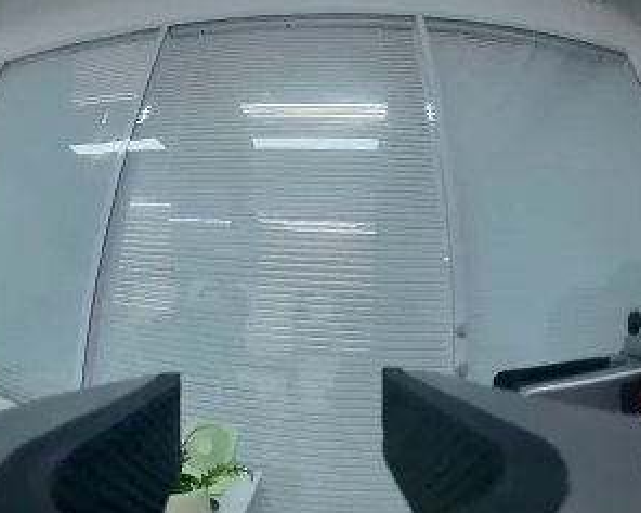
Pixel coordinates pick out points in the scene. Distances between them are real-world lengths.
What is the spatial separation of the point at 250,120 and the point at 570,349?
1.22m

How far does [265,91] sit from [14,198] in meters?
1.09

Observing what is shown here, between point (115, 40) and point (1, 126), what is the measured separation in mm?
704

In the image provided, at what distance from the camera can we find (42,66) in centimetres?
110.3

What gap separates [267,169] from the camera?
3.172 feet

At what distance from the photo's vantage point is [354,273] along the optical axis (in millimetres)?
897

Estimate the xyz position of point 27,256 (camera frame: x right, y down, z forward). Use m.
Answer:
(-1.053, 0.024, 0.910)

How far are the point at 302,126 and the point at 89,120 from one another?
33.58 inches

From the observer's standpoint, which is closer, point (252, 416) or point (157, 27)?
point (252, 416)

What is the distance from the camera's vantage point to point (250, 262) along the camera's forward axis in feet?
2.99

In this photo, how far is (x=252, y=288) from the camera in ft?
2.94

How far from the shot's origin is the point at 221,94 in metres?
1.03

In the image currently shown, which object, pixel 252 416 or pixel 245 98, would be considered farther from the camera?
pixel 245 98

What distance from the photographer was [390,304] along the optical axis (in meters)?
0.88

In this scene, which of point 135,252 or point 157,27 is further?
point 157,27

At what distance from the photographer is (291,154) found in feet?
3.20

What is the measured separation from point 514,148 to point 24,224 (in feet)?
5.81

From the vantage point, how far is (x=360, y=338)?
33.81 inches

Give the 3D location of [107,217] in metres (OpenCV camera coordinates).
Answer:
(-0.695, -0.118, 0.925)

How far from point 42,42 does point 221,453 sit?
199.7 centimetres

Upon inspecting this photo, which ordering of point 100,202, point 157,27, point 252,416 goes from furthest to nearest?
1. point 157,27
2. point 100,202
3. point 252,416

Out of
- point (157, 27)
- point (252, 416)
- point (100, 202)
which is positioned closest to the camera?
point (252, 416)

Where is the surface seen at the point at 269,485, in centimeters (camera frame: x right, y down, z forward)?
(-12.2, 61.8, 78.0)
